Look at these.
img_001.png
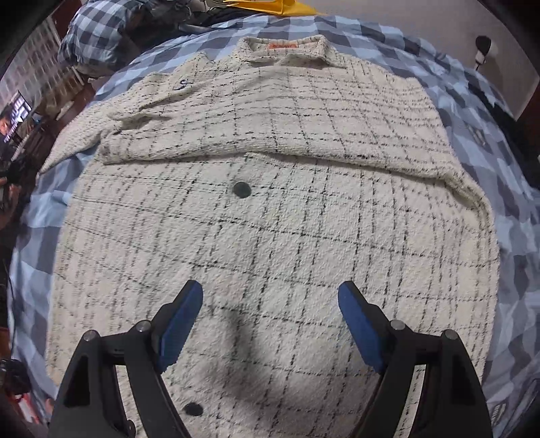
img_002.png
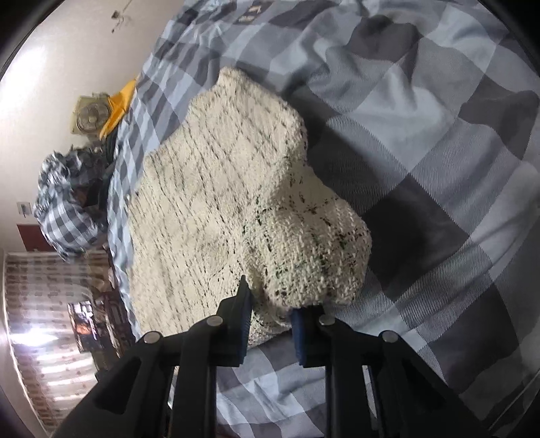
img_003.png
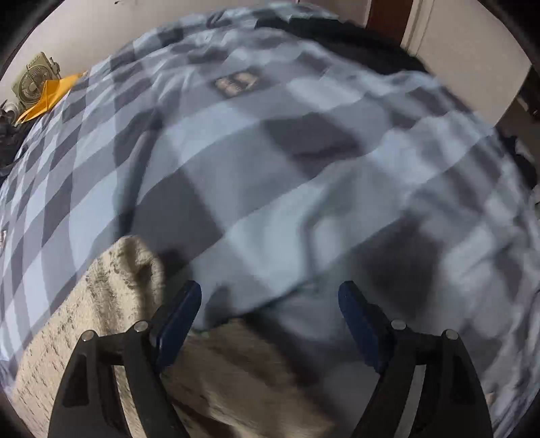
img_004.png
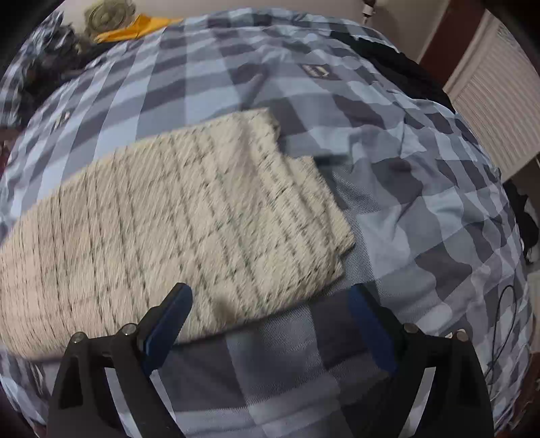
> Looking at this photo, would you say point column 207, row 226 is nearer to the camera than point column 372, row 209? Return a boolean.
True
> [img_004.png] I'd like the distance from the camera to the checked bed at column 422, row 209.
About 0.207 m
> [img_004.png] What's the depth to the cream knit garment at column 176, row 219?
About 0.164 m
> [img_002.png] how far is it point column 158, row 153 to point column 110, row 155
About 0.715 m
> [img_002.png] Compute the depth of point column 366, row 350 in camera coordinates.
About 0.063 m
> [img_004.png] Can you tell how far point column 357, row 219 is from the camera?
About 0.190 m
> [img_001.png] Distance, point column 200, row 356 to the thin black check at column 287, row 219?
About 0.119 m
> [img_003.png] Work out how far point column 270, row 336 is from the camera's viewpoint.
About 0.122 m
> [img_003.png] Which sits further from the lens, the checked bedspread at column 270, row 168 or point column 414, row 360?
The checked bedspread at column 270, row 168
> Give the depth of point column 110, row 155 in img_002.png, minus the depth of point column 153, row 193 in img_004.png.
0.549 m
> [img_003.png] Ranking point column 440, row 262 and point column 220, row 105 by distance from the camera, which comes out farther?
Point column 220, row 105
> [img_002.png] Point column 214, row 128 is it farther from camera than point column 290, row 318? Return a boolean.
True
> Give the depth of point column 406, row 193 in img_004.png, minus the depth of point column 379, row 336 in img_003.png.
0.147 m
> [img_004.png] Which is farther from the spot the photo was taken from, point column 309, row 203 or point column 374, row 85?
Point column 374, row 85
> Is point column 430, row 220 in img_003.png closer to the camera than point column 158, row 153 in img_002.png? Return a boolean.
True
